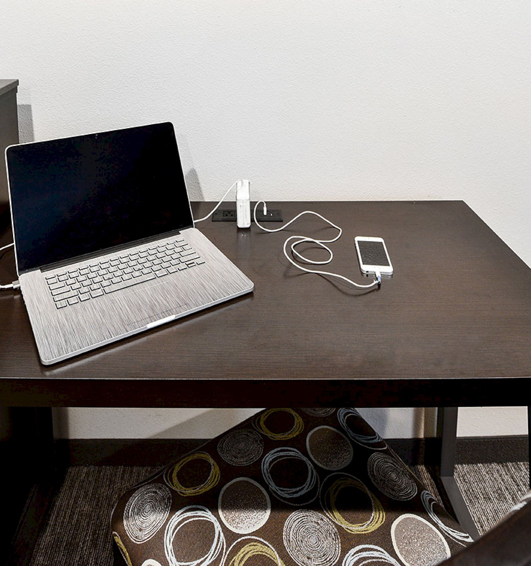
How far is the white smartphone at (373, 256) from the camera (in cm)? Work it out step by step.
Edge pixels: (373, 237), (373, 275)
Real size parallel to the image plane ≈ 6.7 cm
Size in pixels = 275 - 237 = 38 px
Focal length ≈ 560 px
Depth = focal length * real size / size in pixels = 560 * 6.7 / 38 = 98.7 cm
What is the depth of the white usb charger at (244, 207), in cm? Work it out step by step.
Edge pixels: (242, 179), (244, 229)
Real size parallel to the image plane ≈ 9.6 cm
Size in pixels = sqrt((244 - 242)^2 + (229 - 179)^2) = 50 px
Depth = focal length * real size / size in pixels = 560 * 9.6 / 50 = 107.5 cm
